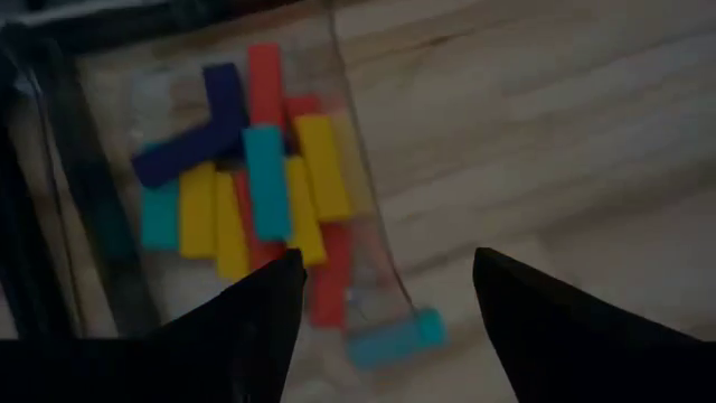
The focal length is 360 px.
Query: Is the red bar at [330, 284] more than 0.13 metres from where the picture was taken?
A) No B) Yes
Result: B
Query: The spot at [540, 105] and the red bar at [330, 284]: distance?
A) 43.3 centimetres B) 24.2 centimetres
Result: B
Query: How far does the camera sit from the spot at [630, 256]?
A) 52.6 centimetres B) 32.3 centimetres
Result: B
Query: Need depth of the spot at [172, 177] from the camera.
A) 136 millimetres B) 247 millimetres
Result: B
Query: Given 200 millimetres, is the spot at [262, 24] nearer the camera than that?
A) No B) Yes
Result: A
